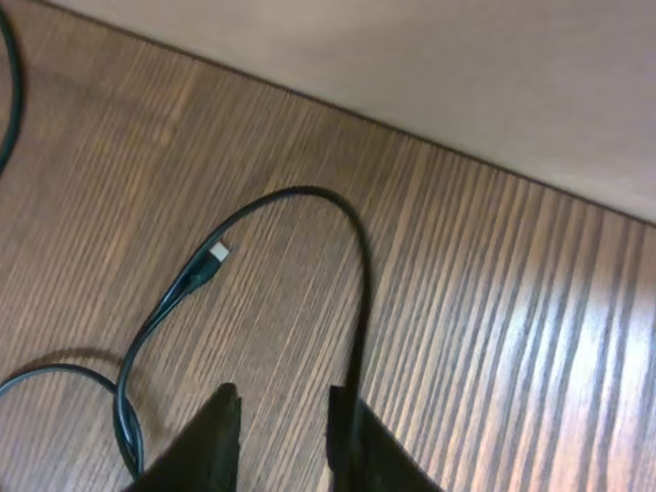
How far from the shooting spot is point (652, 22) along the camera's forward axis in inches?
5.03

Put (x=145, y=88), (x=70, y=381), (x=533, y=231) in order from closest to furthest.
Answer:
(x=70, y=381) < (x=145, y=88) < (x=533, y=231)

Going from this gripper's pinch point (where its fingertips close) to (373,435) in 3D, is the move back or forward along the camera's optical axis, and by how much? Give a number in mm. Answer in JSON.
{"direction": "back", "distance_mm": 24}

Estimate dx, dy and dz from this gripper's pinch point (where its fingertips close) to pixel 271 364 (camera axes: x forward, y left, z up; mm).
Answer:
(112, 18, -21)

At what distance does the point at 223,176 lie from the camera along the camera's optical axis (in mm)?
214

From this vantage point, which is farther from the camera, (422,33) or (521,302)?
(521,302)

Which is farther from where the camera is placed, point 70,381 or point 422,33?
point 70,381

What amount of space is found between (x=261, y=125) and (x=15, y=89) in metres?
0.121

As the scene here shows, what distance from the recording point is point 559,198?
239 mm

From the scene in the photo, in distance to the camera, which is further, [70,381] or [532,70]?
[70,381]

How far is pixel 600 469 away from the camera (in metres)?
0.224

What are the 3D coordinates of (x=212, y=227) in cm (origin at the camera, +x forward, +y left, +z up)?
(21.0, 5.6, 0.9)

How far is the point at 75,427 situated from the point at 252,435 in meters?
0.079

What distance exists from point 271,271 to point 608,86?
0.488 ft

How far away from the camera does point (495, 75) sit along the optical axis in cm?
16.8

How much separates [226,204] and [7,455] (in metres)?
0.149

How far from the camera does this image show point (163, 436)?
0.195 m

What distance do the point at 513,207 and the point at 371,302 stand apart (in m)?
0.089

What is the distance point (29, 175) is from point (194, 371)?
122 millimetres

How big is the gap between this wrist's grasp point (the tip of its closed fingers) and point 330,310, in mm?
119

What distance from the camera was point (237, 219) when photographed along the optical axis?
0.210 m

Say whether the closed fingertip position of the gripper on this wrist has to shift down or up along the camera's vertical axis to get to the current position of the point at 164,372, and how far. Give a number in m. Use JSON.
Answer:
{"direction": "down", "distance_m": 0.024}

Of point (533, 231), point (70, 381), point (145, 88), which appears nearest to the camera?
point (70, 381)

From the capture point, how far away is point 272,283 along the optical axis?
211 millimetres

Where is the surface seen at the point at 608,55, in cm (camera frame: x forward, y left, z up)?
(14.3, -8.6, 5.8)

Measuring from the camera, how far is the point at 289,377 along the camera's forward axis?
207 mm

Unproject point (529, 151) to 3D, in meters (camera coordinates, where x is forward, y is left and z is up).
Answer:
(0.212, -0.092, 0.044)
